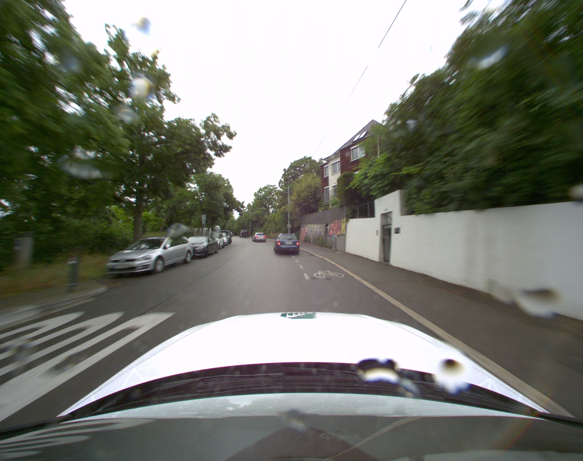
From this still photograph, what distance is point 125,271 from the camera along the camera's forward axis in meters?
7.96

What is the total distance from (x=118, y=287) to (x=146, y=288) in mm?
1067

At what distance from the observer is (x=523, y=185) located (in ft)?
13.6

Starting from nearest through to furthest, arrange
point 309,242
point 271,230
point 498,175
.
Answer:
point 498,175
point 309,242
point 271,230

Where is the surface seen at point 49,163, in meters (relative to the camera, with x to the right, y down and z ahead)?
(-8.29, -2.18, 7.35)

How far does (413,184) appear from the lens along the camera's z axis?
26.0 feet

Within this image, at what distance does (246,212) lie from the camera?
75384 mm

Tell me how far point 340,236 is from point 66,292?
1413 centimetres

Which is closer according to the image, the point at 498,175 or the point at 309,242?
the point at 498,175

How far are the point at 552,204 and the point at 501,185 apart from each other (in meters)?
0.84

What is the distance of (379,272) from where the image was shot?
24.6 feet

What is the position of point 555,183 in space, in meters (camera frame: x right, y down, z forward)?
(4.56, -0.79, 3.83)

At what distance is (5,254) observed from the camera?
907 centimetres

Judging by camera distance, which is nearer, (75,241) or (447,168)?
(447,168)

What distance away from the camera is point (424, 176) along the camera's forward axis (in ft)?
23.2

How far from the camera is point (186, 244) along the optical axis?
1151 centimetres

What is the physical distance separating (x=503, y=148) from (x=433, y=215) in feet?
10.6

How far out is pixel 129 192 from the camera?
43.6 feet

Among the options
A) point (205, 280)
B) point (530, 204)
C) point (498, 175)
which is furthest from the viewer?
point (205, 280)

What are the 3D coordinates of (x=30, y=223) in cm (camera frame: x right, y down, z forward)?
(-1415, -28, 1165)

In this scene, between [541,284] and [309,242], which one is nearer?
[541,284]

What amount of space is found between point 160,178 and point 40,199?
5037 mm

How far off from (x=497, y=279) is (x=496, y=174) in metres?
2.27
